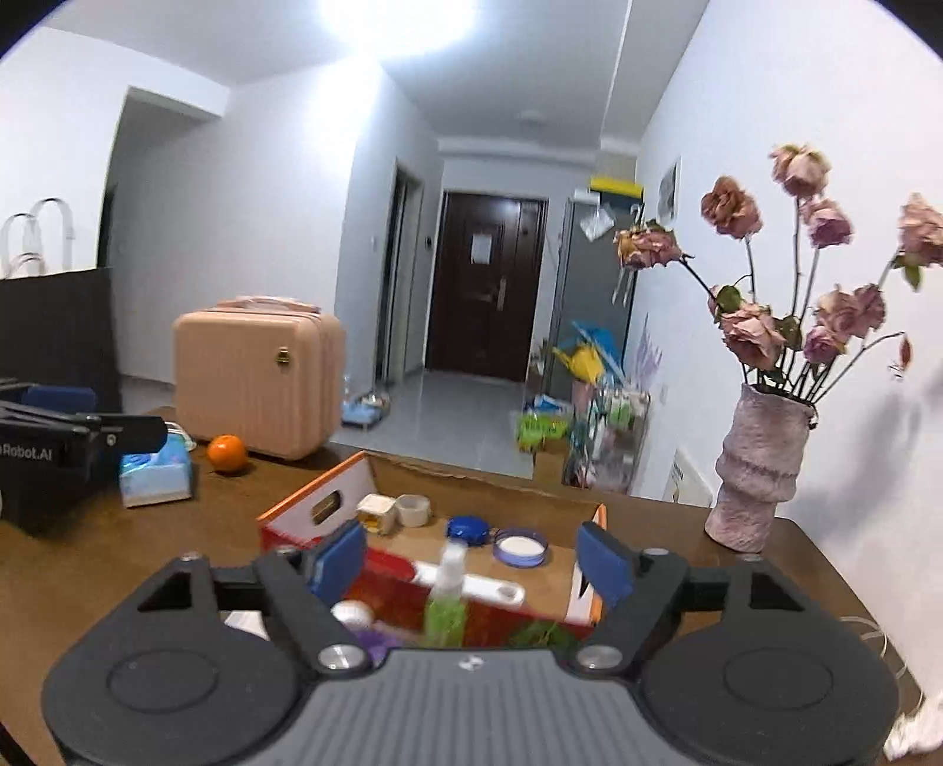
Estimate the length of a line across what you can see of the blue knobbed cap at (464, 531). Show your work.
True size ≈ 5.7 cm
Endpoints: (445, 531), (490, 531)
Apparent size = 490 − 445 = 45 px
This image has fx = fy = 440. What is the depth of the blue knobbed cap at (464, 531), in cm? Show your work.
Depth = focal length × true size ÷ apparent size = 440 × 5.7 ÷ 45 = 55.7 cm
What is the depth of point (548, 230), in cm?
447.9
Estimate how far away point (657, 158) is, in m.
2.277
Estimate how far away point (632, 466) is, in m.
2.164
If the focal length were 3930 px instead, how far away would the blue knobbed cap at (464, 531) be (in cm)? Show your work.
Depth = focal length × true size ÷ apparent size = 3930 × 5.7 ÷ 45 = 497.8 cm
